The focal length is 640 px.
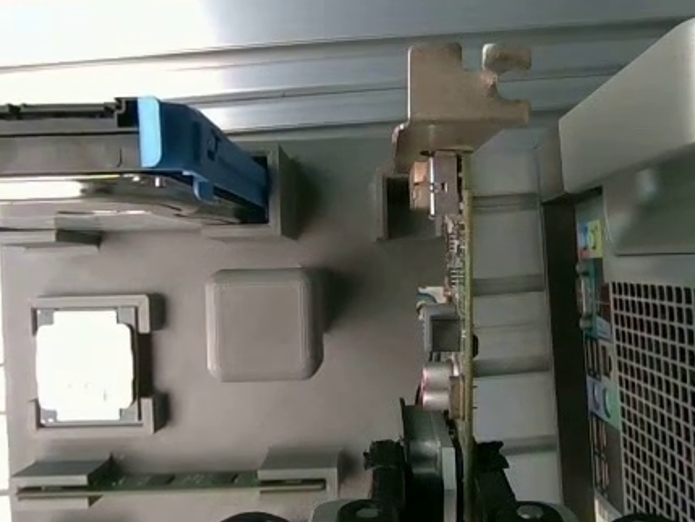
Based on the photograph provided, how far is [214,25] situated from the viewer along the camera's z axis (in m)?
0.32

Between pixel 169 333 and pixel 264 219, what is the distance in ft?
0.27

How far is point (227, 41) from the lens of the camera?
0.32 m

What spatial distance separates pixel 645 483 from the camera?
225mm

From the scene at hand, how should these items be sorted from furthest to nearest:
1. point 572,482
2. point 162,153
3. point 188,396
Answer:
1. point 188,396
2. point 572,482
3. point 162,153

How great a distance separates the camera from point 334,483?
0.919 ft

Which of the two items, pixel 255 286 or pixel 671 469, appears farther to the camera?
pixel 671 469

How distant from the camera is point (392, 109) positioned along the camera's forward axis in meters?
0.31

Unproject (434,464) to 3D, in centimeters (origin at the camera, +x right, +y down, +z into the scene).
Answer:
(2.0, 4.5, 14.0)

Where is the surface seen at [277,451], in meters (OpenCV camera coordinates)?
(-0.033, 0.091, 0.308)

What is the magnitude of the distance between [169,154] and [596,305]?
192 millimetres

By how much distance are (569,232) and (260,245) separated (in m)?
0.14

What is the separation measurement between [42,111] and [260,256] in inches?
6.11

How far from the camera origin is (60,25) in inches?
12.70

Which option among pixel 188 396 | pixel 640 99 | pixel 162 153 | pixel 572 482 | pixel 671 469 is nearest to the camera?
pixel 162 153

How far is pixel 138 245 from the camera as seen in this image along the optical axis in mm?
312

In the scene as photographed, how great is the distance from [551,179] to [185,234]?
0.561 ft

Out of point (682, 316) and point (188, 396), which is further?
point (188, 396)

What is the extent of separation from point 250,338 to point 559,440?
0.18 meters

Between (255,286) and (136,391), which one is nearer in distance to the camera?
(255,286)

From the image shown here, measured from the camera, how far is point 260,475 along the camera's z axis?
28.4cm

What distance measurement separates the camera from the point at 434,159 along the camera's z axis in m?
0.15

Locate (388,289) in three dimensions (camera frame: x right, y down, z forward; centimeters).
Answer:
(2.0, 1.4, 30.5)
